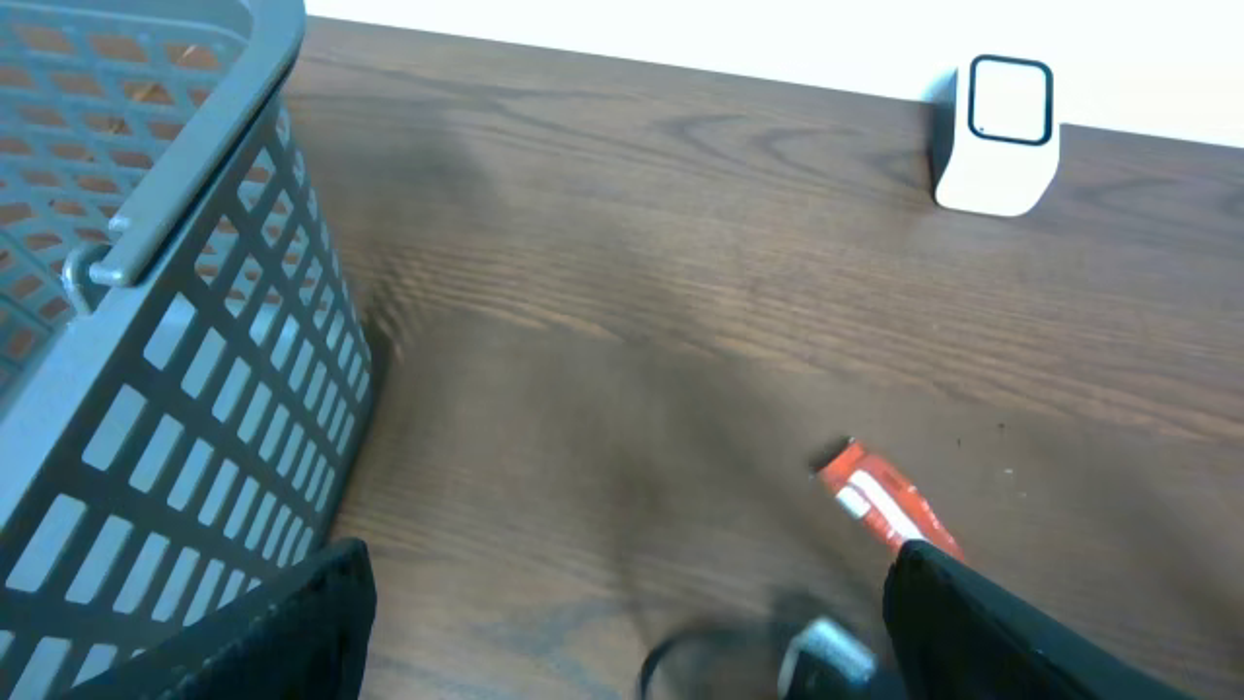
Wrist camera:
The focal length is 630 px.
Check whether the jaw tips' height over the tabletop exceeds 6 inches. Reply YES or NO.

YES.

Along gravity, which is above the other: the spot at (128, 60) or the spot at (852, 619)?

The spot at (128, 60).

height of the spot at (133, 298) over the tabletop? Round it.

Around 11 inches.

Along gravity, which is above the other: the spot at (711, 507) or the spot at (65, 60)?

The spot at (65, 60).

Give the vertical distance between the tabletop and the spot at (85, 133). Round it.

Around 7 inches.

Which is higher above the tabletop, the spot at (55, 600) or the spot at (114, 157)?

The spot at (55, 600).

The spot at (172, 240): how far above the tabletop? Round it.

Around 11 inches.

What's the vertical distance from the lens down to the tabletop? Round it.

Around 17 inches.

